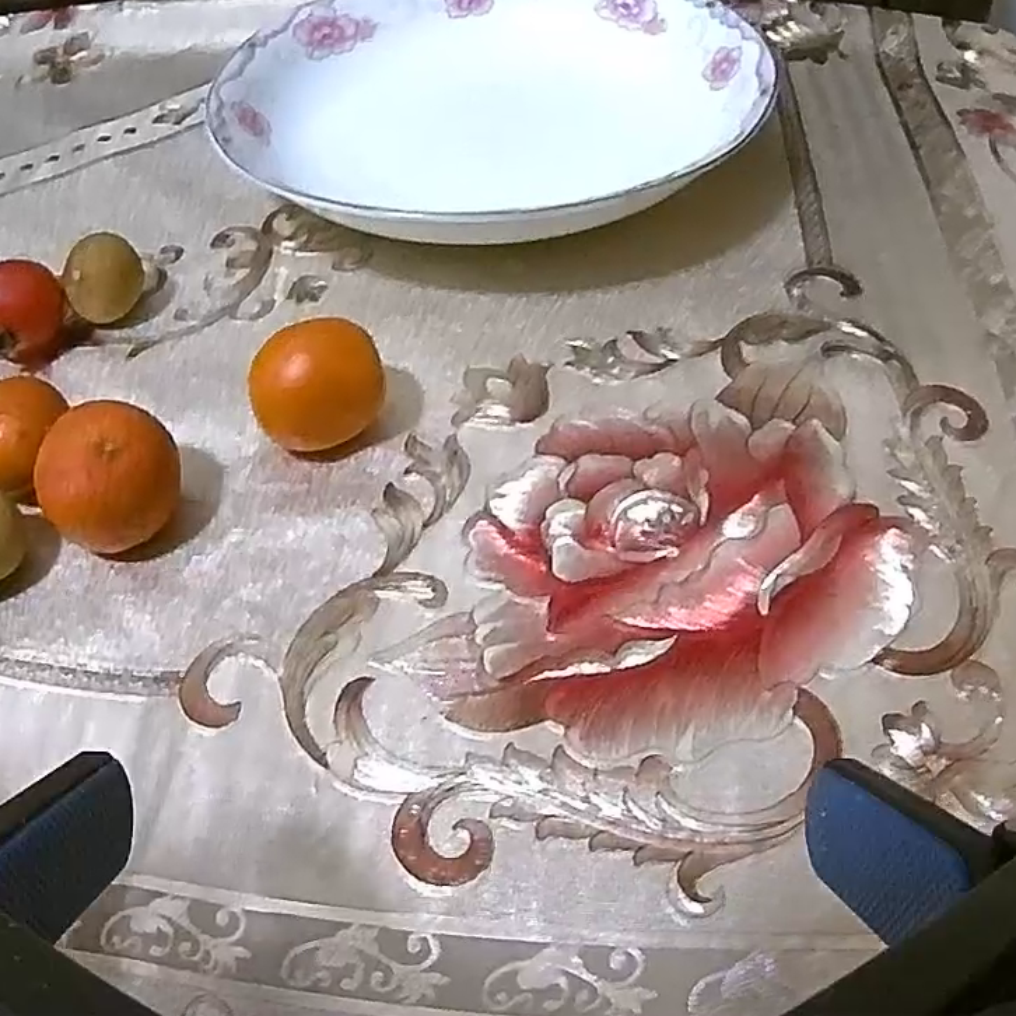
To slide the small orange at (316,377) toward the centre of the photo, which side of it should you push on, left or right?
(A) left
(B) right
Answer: A
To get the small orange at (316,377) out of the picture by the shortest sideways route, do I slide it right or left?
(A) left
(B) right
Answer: A
